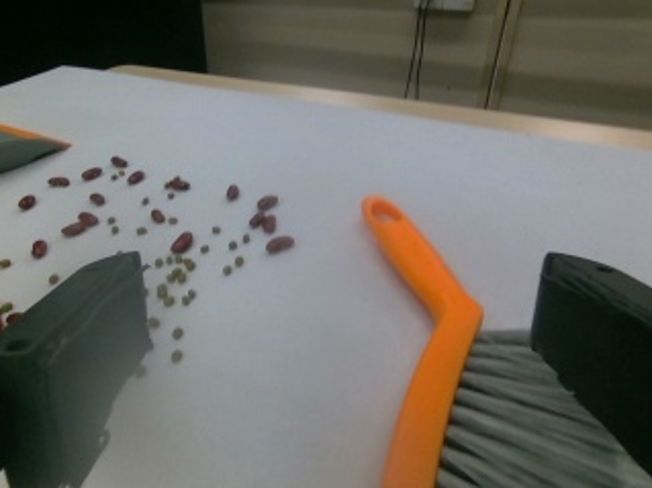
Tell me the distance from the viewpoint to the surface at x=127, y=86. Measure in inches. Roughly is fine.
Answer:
20in or so.
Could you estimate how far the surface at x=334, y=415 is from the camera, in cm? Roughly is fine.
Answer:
17cm or so.
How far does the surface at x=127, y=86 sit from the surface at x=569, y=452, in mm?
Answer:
Roughly 542mm in a straight line.
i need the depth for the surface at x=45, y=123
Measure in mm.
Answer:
That's 421mm.
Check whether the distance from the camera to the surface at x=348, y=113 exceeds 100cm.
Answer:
No.
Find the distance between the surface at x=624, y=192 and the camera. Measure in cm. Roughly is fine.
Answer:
30cm.
